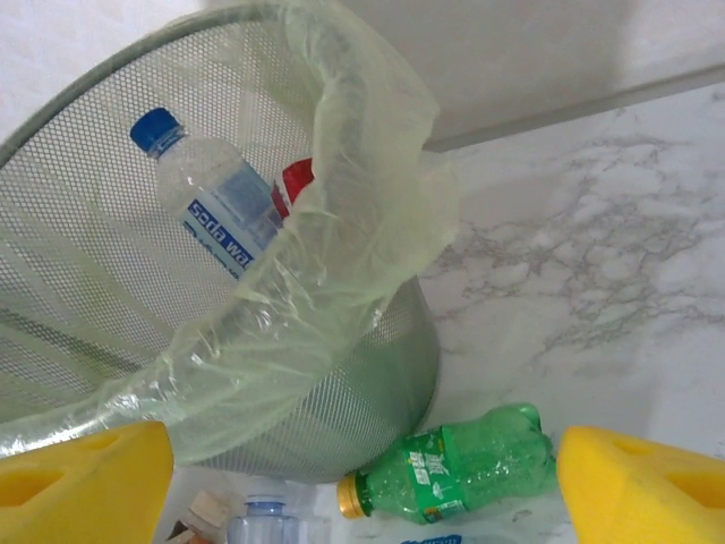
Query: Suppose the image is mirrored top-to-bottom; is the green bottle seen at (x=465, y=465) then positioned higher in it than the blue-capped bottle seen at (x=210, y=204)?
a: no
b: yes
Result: b: yes
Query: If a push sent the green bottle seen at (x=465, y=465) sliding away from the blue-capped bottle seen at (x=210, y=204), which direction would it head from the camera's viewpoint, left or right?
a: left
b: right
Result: b: right
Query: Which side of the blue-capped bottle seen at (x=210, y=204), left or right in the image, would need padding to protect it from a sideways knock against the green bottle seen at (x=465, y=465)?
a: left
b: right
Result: b: right
